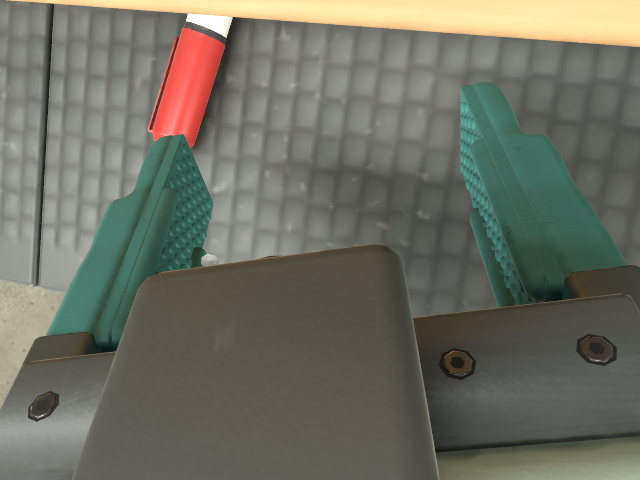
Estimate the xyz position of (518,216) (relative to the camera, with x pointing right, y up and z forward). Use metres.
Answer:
(0.039, 0.005, 0.100)

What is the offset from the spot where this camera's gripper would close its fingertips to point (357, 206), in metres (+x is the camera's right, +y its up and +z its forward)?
(0.014, -0.014, 0.052)

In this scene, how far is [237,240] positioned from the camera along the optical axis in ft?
0.728

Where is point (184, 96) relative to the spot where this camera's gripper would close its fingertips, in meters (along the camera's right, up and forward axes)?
(-0.056, 0.030, 0.047)

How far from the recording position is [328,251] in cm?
5.7

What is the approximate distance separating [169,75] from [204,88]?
1.5 centimetres

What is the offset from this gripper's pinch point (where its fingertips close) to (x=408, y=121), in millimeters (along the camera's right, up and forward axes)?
(33, 19, 44)

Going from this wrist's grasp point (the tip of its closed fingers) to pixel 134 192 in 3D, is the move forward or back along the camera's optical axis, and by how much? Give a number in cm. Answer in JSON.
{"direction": "back", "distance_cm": 2.4}

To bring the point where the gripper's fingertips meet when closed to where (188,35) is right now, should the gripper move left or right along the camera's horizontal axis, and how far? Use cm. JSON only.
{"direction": "left", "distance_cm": 5.4}

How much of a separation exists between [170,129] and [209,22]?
4.5 centimetres

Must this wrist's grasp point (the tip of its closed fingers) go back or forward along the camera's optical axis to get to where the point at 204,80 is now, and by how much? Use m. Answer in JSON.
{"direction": "forward", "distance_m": 0.049}

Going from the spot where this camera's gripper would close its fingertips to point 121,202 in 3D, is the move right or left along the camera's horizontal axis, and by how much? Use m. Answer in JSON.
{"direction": "left", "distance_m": 0.052}

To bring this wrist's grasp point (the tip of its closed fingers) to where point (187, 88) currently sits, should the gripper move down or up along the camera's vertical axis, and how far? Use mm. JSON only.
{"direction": "up", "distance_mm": 33}

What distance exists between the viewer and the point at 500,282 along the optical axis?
0.385 ft

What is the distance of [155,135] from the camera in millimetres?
208

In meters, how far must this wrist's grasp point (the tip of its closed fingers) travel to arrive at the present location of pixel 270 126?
0.065

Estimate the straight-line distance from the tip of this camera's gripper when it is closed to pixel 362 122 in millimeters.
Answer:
55

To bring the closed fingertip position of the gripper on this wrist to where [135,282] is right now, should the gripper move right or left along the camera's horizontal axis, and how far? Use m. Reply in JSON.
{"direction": "left", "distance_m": 0.041}

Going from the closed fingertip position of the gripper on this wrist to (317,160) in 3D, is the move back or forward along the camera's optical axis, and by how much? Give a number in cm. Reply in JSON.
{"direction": "forward", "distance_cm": 5.4}
